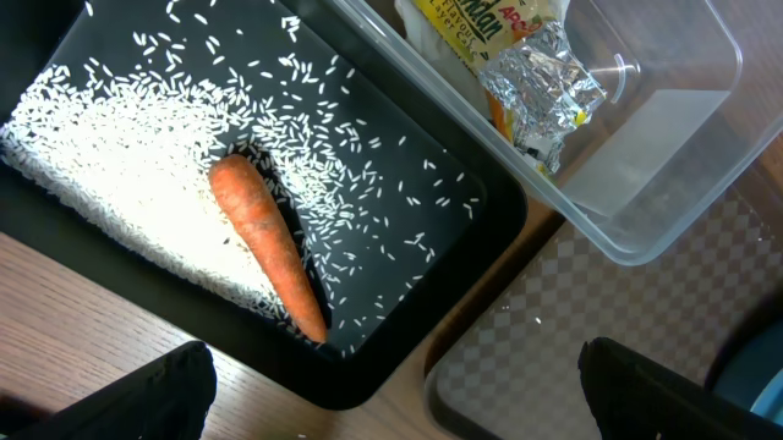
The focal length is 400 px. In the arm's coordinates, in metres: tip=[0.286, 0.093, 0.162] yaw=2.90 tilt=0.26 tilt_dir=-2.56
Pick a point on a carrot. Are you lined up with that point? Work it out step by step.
Carrot: at (242, 196)
Spot straight below the gripper: (347, 203)
Gap right in the picture ~ -0.059 m
Gap up in the picture ~ 0.012 m
Picture right, in the arm's axes = (cos(yaw), sin(yaw)) = (cos(2.90), sin(2.90)) = (-0.971, 0.239)
Picture up, in the arm's axes = (-sin(yaw), cos(yaw)) = (-0.239, -0.971)
Move = gap right * picture right + gap up * picture up = -0.059 * (-0.971, 0.239) + 0.012 * (-0.239, -0.971) = (0.054, -0.026) m
New position = tip + move = (0.286, 0.093) + (0.054, -0.026) = (0.340, 0.067) m
Distance to move = sqrt(0.054**2 + (-0.026)**2) = 0.060 m
Lined up (within 0.02 m)? 0.060 >= 0.02, so no
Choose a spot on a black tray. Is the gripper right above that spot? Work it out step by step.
Black tray: at (335, 380)
Spot straight below the gripper: (347, 203)
Gap right in the picture ~ -0.012 m
Gap up in the picture ~ -0.123 m
Picture right, in the arm's axes = (cos(yaw), sin(yaw)) = (cos(2.90), sin(2.90)) = (-0.971, 0.239)
Picture up, in the arm's axes = (-sin(yaw), cos(yaw)) = (-0.239, -0.971)
Move = gap right * picture right + gap up * picture up = -0.012 * (-0.971, 0.239) + (-0.123) * (-0.239, -0.971) = (0.041, 0.117) m
New position = tip + move = (0.286, 0.093) + (0.041, 0.117) = (0.327, 0.210) m
Distance to move = sqrt(0.041**2 + 0.117**2) = 0.124 m
Lined up (within 0.02 m)? 0.124 >= 0.02, so no
